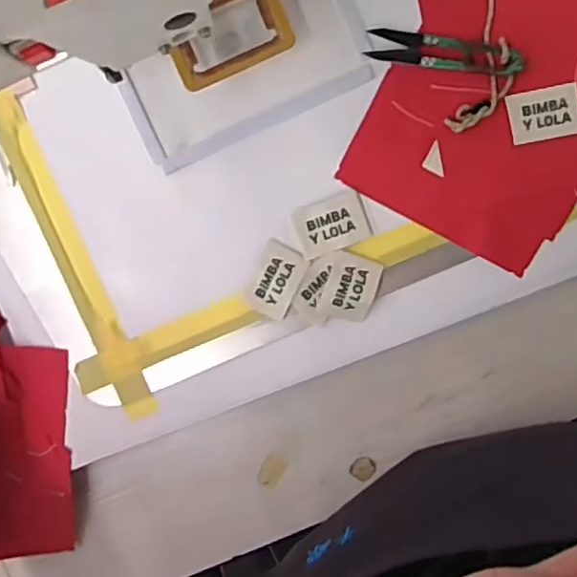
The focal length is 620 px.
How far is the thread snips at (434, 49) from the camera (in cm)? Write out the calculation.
Edges: (370, 34), (523, 55)
Real span ≈ 10.5 cm
Apparent span = √((523 - 370)² + (55 - 34)²) = 154 px
Depth = focal length · real span / apparent span = 620 · 10.5 / 154 = 42.3 cm
